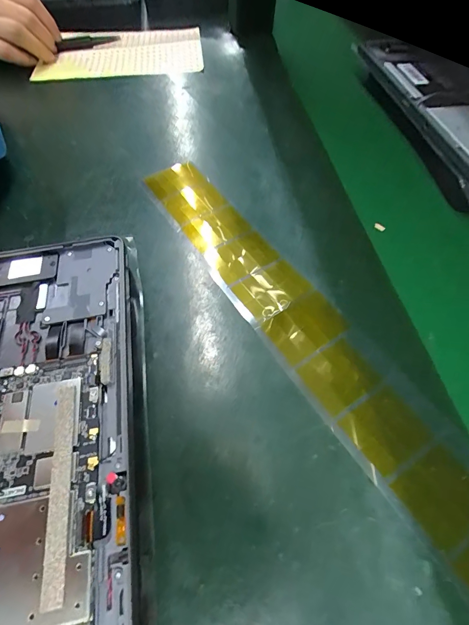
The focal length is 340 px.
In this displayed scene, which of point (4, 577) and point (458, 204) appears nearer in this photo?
point (4, 577)

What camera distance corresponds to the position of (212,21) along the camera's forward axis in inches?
17.31

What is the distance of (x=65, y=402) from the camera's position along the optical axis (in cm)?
14.4

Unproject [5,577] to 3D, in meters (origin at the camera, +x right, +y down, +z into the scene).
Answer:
(-0.076, 0.088, 0.112)

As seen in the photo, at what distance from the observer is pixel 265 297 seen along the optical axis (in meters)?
0.20

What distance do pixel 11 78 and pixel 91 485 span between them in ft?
1.45

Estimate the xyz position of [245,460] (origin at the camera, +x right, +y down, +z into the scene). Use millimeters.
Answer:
(5, 68, 156)

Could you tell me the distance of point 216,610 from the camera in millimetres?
127

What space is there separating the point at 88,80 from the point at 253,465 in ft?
1.40

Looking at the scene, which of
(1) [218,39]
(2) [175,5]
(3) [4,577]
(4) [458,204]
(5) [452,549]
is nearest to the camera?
(3) [4,577]

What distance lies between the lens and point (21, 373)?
152 mm

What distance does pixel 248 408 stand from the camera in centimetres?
16.8

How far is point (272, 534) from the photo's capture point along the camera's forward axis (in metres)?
0.14

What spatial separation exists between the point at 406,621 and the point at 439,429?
7.5 cm

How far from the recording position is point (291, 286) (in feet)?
0.68

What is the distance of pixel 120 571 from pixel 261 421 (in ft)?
0.26

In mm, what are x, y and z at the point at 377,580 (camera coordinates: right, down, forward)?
(55, 103, 130)

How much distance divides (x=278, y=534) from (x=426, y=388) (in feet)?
0.32

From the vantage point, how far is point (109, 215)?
9.91 inches

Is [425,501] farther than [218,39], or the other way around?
[218,39]

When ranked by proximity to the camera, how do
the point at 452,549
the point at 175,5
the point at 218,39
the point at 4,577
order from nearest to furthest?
the point at 4,577 → the point at 452,549 → the point at 218,39 → the point at 175,5

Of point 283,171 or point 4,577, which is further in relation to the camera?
point 283,171

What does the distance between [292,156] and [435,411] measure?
0.23 m
